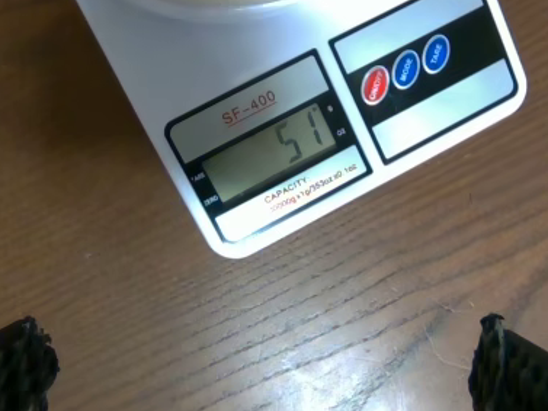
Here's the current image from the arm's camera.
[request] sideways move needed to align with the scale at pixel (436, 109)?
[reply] right by 0.070 meters
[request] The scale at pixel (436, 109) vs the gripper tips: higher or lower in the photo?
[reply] higher
